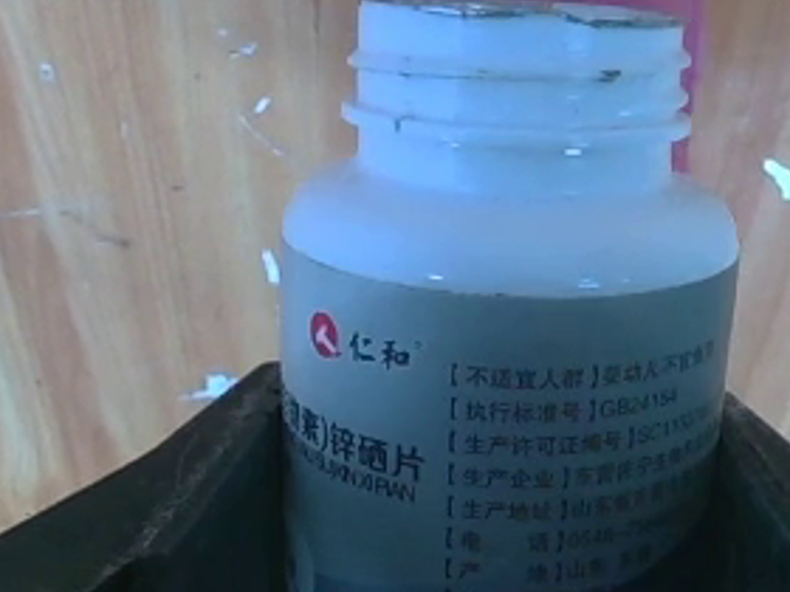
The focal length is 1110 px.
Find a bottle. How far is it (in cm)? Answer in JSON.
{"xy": [509, 283], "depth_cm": 10.1}
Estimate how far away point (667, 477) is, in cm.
11.2
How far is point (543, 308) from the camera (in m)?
0.10
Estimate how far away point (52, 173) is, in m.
0.21
